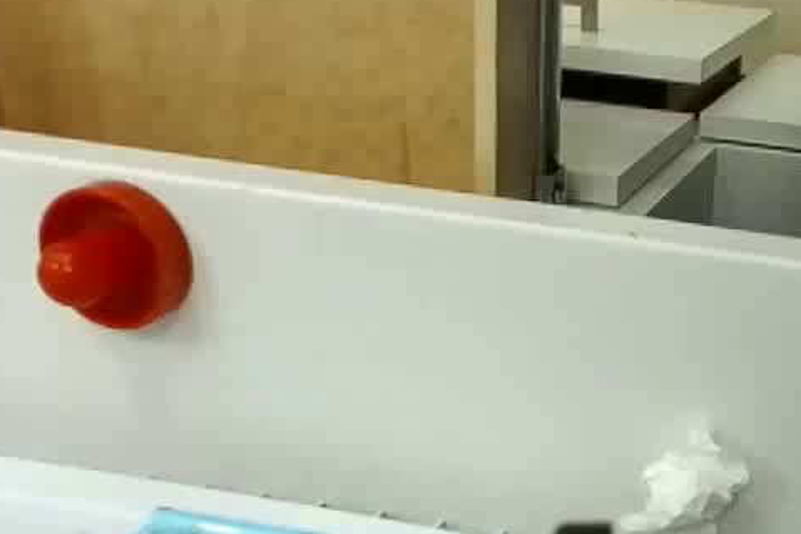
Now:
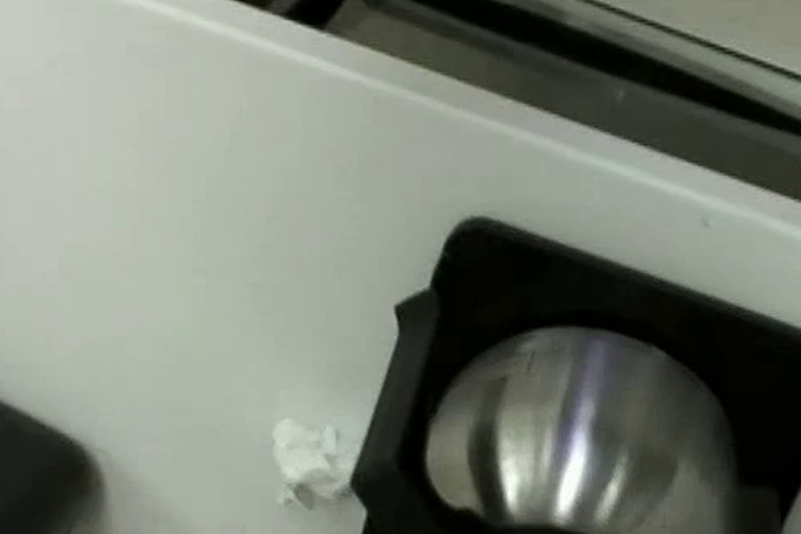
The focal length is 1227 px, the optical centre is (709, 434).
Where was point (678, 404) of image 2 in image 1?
out of view
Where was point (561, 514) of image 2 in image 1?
out of view
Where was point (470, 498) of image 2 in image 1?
out of view
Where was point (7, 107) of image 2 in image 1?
out of view
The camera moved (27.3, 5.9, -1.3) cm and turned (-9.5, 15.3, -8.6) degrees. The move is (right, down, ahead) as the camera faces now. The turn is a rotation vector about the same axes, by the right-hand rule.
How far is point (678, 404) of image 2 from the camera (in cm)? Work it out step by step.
Match in image 1: out of view, so can't triangulate
Estimated depth ≈ 61.1 cm
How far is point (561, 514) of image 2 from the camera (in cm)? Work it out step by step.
Match in image 1: out of view, so can't triangulate
Estimated depth ≈ 55.8 cm
